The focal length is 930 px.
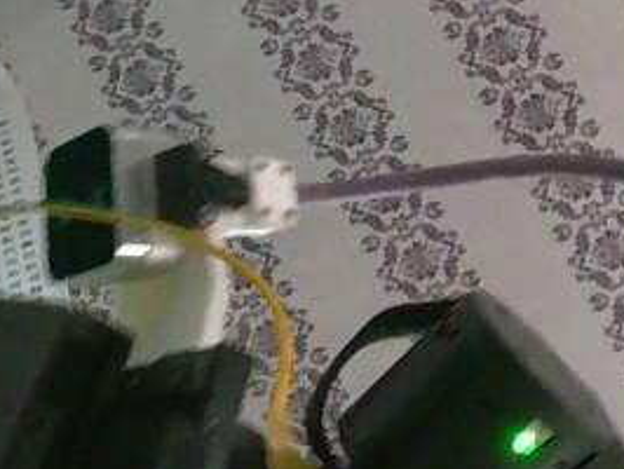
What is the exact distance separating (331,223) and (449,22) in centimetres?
18.3

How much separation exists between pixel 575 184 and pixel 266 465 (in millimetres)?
502

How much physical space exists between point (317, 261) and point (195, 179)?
1.567 ft

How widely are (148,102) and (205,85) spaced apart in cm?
5.0

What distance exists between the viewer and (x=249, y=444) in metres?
0.255

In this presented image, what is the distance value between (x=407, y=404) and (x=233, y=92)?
20.73 inches

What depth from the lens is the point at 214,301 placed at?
0.249 m

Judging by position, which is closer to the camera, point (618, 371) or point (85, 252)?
point (85, 252)

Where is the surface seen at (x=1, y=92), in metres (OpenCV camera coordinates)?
(-0.254, -0.116, 0.759)

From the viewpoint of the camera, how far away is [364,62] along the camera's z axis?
730mm

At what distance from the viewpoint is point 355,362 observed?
28.68 inches

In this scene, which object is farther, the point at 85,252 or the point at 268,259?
the point at 268,259

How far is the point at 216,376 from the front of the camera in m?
0.218

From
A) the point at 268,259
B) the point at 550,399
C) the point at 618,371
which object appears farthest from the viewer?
the point at 268,259

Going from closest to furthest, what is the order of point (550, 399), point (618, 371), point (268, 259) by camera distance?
point (550, 399) < point (618, 371) < point (268, 259)

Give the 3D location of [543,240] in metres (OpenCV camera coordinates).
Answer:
(0.178, 0.004, 0.705)

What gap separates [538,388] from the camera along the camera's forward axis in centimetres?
24.2

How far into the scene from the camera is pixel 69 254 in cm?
26.6

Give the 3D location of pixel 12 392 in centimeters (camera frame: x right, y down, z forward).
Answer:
(-6.6, 3.5, 20.7)

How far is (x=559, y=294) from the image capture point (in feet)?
2.305

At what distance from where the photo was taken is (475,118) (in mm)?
714

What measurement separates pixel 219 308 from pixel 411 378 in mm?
57
